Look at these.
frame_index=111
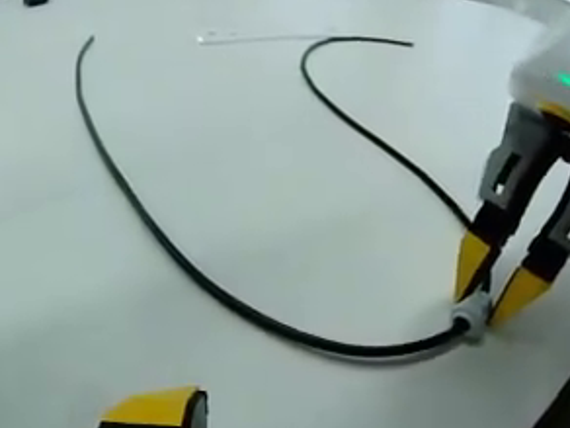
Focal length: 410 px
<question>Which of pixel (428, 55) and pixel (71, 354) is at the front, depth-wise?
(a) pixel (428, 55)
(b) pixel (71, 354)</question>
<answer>b</answer>
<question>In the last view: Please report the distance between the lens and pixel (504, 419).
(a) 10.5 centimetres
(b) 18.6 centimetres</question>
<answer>b</answer>
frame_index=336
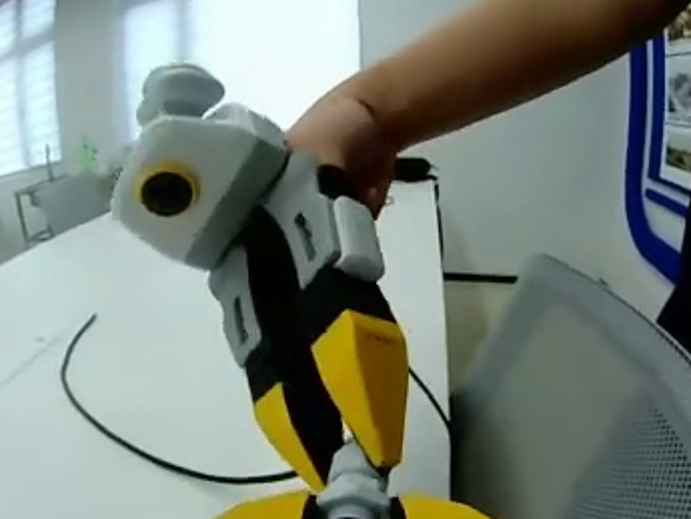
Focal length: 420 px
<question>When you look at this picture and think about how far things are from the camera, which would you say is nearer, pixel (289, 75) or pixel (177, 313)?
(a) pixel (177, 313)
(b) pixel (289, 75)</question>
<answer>a</answer>
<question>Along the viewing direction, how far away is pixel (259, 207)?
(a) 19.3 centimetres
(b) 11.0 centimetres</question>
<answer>a</answer>
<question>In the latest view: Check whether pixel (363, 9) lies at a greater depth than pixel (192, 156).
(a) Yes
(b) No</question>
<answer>a</answer>
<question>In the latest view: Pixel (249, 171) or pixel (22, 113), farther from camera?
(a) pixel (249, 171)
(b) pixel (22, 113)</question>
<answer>b</answer>
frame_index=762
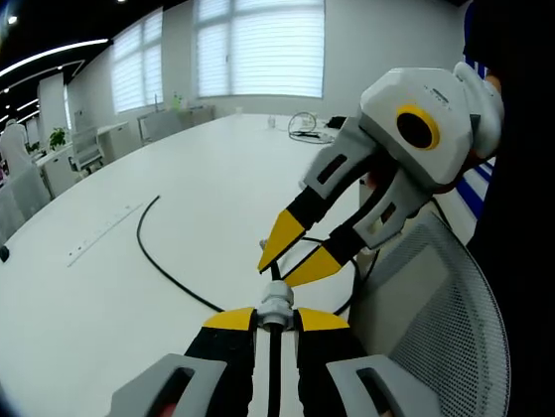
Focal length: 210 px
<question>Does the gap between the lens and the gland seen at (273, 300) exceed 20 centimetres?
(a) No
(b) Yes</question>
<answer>a</answer>
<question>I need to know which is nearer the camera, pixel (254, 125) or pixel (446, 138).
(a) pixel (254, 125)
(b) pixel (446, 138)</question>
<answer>b</answer>
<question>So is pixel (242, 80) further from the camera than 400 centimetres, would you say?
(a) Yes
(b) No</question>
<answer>b</answer>
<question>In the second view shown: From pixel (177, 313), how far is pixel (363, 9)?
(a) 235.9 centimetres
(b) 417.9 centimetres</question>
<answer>a</answer>
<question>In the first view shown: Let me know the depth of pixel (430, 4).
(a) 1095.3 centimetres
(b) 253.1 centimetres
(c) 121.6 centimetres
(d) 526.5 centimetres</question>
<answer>c</answer>
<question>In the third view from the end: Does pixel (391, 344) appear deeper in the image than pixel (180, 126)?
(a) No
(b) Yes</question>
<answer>a</answer>
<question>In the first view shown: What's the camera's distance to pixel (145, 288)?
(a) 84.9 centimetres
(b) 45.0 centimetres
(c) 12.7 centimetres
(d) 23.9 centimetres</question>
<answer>d</answer>
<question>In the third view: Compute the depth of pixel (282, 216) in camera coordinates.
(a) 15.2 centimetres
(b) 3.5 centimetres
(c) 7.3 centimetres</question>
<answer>a</answer>
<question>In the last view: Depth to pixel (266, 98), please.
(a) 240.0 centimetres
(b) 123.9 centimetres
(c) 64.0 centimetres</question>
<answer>a</answer>
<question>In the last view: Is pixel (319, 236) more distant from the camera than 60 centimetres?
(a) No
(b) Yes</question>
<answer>a</answer>
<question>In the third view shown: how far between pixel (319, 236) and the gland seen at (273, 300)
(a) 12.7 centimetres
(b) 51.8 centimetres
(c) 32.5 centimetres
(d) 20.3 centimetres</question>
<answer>c</answer>
